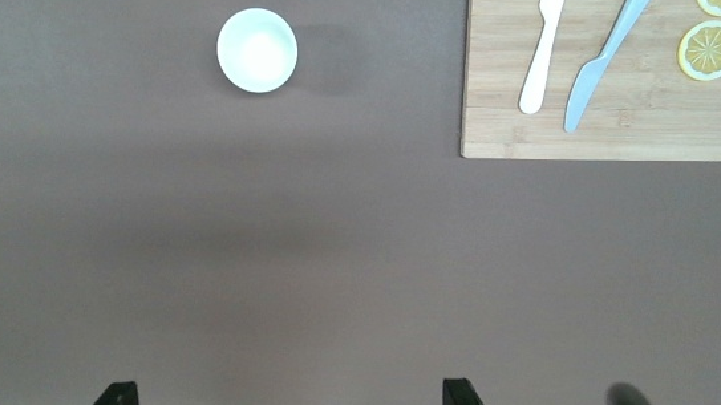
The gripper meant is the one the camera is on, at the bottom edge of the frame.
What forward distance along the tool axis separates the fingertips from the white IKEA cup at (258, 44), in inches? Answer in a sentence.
Moving straight along its axis, the tool tip reaches the level of the white IKEA cup at (258, 44) after 14.2 inches.
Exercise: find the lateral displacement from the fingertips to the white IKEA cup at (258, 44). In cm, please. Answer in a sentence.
The off-center distance of the white IKEA cup at (258, 44) from the gripper centerline is 5.1 centimetres to the left.
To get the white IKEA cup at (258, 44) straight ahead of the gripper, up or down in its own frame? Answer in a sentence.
In the tool frame, the vertical direction toward the white IKEA cup at (258, 44) is up.
